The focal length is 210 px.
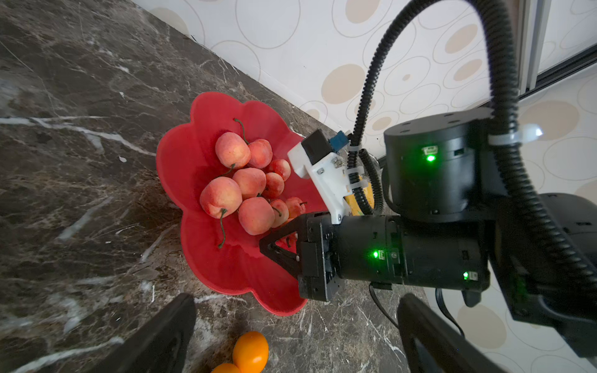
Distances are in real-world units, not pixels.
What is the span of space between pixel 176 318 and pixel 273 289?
0.155 m

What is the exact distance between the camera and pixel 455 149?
4.69 inches

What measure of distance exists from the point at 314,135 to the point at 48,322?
23.3cm

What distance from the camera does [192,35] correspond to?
33.2 cm

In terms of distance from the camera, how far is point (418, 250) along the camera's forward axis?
152mm

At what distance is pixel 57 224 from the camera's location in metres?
0.153

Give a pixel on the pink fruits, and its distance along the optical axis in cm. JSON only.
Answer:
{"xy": [248, 183], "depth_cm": 24.8}

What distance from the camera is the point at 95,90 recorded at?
0.205 m

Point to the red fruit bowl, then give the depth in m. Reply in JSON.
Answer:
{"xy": [193, 145], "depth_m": 0.219}

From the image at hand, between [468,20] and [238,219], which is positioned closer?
[238,219]

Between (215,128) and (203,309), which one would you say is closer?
(203,309)

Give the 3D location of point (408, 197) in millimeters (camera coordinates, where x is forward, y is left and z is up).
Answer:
(142, -77, -7)

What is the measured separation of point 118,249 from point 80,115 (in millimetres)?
120

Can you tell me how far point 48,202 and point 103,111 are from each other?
0.093 metres

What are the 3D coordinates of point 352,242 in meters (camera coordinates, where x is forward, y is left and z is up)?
(0.179, -0.049, -0.045)

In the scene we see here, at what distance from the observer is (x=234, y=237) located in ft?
0.816

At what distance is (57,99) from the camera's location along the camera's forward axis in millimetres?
181

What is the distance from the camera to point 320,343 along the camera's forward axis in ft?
0.934

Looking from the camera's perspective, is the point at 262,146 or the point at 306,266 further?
the point at 262,146
